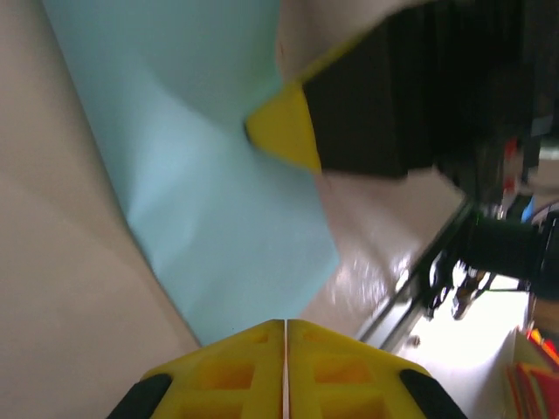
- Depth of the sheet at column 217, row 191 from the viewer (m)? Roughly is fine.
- Approximately 0.15 metres.
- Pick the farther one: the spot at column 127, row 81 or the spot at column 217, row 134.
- The spot at column 217, row 134.
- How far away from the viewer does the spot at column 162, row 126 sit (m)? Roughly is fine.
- Approximately 0.13 metres.
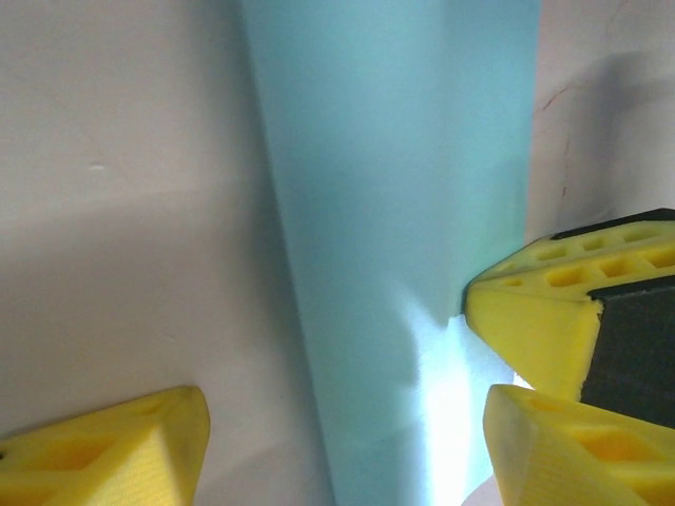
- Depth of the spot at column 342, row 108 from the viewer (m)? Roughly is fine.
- Approximately 0.09 metres.
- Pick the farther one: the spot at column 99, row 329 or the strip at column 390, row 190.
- The strip at column 390, row 190.
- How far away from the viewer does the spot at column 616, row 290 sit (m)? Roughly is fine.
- Approximately 0.10 metres.
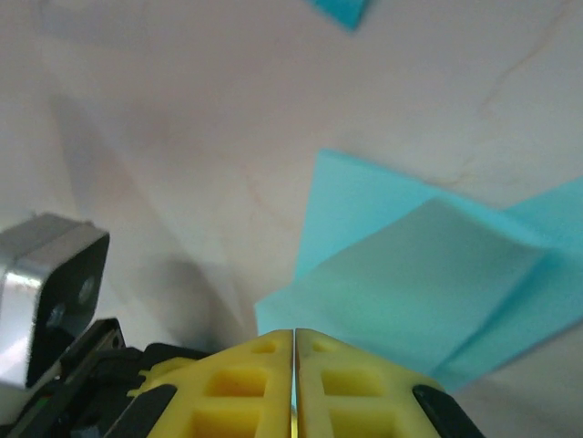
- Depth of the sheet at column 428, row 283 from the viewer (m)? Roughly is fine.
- Approximately 0.10 metres.
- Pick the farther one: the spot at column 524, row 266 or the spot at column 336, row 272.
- The spot at column 336, row 272.
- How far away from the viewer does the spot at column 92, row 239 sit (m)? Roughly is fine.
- Approximately 0.12 metres.
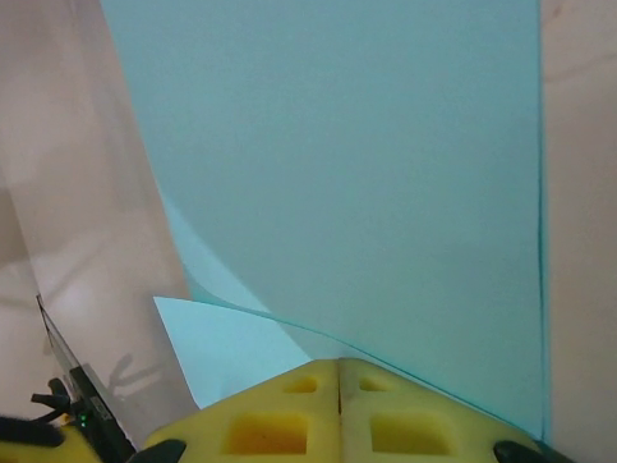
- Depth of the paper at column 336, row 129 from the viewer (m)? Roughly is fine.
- Approximately 0.07 metres.
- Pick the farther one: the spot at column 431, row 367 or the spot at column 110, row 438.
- The spot at column 110, row 438.
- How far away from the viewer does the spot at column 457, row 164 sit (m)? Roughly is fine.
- Approximately 0.06 metres.
